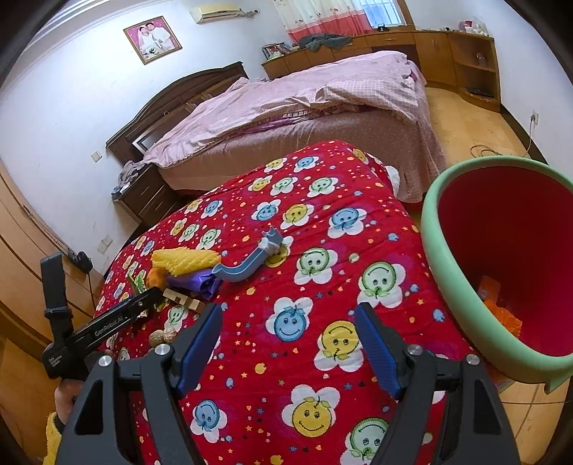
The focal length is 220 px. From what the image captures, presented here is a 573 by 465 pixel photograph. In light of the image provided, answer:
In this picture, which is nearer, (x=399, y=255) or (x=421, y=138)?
(x=399, y=255)

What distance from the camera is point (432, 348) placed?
104mm

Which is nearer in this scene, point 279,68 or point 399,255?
point 399,255

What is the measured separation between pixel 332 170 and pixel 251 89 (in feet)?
7.787

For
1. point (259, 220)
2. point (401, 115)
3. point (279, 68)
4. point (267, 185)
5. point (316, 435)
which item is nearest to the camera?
point (316, 435)

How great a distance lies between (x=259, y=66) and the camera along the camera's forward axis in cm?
253.0

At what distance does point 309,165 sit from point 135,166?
1900 mm

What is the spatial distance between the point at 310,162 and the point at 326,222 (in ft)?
0.438

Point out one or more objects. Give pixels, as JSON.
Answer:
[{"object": "red bin", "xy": [509, 258]}]

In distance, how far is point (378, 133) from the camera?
606 millimetres

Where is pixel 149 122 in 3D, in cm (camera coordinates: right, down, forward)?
(-136.4, -124.4, 158.9)

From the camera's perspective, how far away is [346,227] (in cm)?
19.4

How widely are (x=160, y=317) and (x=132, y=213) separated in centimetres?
178.2

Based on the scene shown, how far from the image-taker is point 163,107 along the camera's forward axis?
1.650 meters

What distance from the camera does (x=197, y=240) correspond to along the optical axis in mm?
290

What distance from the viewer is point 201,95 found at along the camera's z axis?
6.287ft

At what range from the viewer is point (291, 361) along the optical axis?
141mm

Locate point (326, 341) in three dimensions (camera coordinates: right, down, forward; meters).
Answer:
(0.027, 0.064, 0.140)
